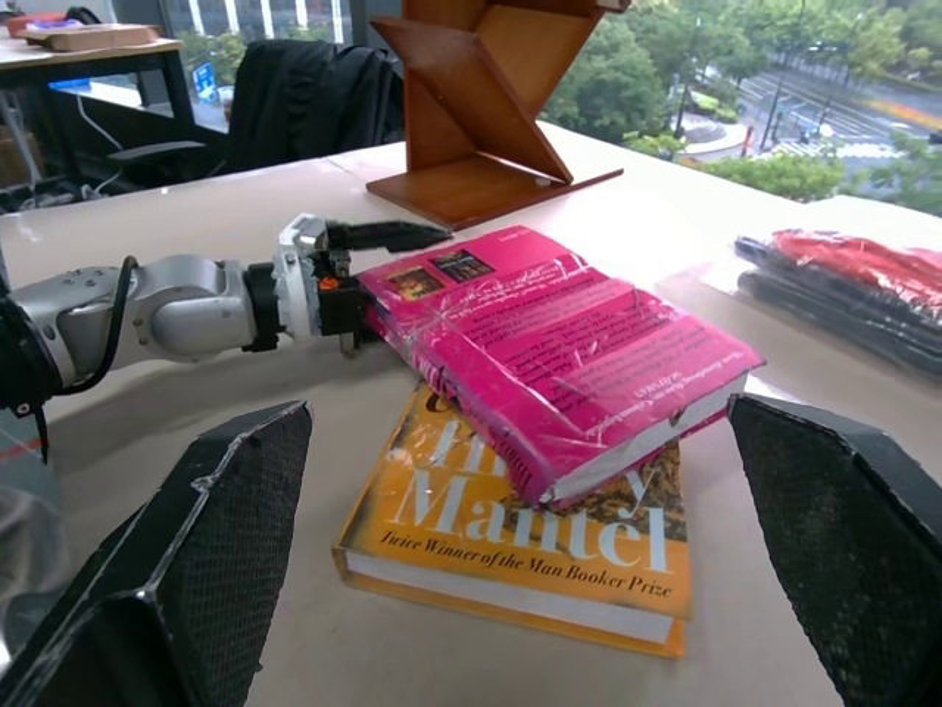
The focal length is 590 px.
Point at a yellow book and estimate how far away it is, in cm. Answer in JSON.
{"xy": [518, 550], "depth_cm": 25.8}
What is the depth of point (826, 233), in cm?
46.9
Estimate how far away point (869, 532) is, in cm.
6.6
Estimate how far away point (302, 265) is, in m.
0.372
